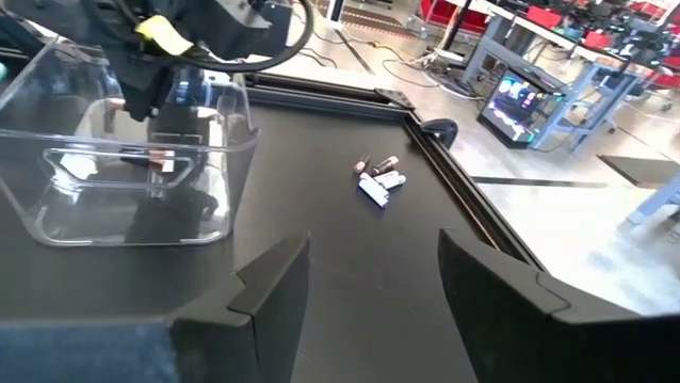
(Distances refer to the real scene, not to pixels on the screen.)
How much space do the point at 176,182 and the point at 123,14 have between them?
11.3cm

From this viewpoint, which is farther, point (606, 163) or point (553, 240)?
point (606, 163)

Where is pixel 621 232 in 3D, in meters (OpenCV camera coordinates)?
(1.889, 0.271, 2.282)

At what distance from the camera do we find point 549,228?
2.059m

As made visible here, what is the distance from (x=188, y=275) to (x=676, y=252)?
3.113 meters

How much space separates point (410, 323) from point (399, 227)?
0.117m

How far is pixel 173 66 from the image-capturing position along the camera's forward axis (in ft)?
0.921

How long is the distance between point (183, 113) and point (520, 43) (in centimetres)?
377.4

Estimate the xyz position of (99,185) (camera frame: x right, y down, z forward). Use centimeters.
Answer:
(-16.1, -0.4, 22.8)

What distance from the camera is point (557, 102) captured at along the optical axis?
280.6 cm

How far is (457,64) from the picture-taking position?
3887 mm

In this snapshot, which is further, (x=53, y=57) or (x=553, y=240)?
(x=553, y=240)

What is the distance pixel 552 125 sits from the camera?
9.447 feet

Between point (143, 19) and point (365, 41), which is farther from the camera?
point (365, 41)

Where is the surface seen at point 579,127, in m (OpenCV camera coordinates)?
(2.179, -0.582, 3.099)

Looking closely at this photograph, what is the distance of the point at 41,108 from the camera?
0.277 m

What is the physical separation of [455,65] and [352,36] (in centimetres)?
123.1

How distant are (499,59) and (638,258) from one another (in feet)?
6.886

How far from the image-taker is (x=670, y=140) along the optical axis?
3.804 metres

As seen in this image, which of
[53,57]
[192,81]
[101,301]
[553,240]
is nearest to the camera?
[101,301]

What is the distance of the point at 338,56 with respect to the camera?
3.190 m

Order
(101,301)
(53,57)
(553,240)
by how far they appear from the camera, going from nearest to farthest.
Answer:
(101,301)
(53,57)
(553,240)

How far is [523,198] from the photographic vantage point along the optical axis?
7.357 feet
